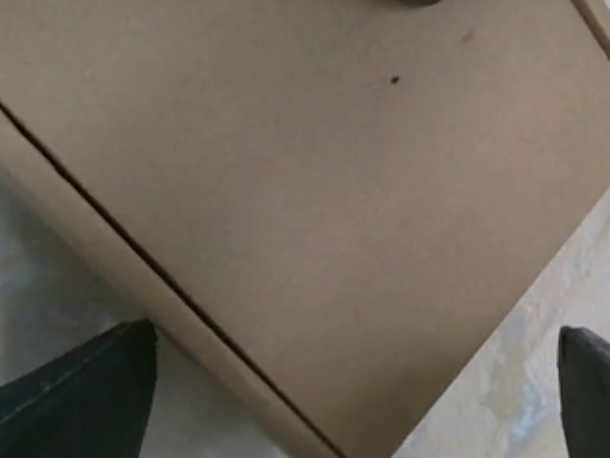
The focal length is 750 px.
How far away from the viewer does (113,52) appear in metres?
0.12

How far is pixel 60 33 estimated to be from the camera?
116 mm

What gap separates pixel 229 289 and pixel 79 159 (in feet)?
0.10

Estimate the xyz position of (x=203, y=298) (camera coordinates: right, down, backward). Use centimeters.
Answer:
(-1.6, 1.1, -12.3)

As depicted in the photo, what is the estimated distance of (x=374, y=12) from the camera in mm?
134

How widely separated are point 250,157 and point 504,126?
0.05 meters

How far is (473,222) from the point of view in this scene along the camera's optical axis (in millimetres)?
141

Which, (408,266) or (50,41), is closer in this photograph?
(50,41)

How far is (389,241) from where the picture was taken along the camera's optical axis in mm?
135

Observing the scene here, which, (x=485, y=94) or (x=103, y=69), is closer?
(x=103, y=69)

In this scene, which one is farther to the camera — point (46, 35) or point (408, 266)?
point (408, 266)

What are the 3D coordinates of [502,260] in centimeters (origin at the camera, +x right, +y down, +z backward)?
(3.9, 0.6, -14.3)

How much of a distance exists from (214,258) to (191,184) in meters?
0.01

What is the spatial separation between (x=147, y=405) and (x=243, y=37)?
7.3 cm

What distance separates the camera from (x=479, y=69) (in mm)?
142

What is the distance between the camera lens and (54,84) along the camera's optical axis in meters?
0.12

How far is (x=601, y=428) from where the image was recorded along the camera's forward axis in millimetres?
115

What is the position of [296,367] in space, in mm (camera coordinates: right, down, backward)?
(-1, 24, -128)

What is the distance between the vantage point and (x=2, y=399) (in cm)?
10.7

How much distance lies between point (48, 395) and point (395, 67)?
7.9 centimetres
